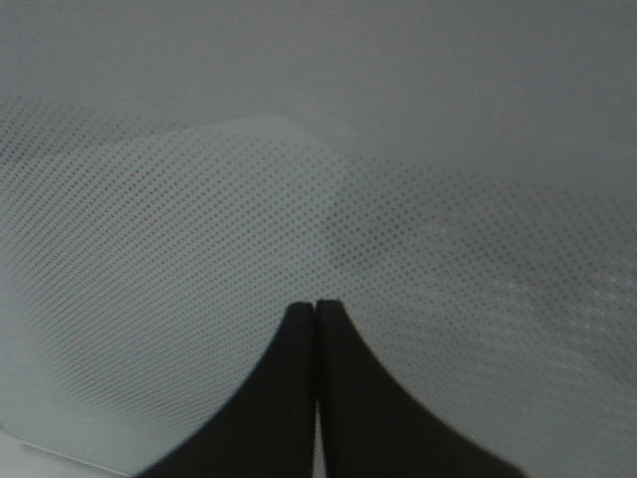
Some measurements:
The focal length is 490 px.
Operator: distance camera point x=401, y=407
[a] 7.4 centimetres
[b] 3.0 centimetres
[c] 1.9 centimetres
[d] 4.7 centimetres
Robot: a
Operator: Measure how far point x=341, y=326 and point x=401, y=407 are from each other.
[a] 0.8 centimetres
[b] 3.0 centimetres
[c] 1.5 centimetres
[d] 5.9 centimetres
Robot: b
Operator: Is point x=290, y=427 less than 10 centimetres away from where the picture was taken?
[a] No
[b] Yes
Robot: b
